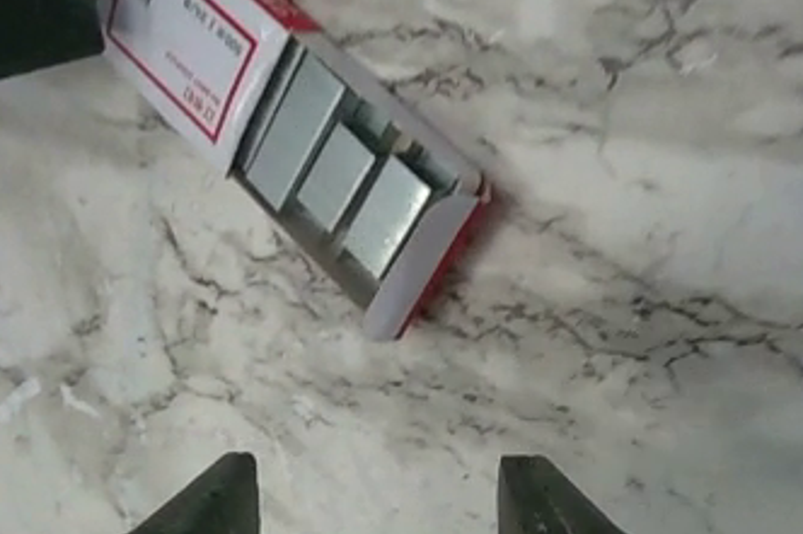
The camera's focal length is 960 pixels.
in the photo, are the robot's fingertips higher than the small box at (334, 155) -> Nope.
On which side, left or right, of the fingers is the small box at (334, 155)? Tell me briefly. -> It's left for the small box at (334, 155).
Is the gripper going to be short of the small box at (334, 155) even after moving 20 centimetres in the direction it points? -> nope
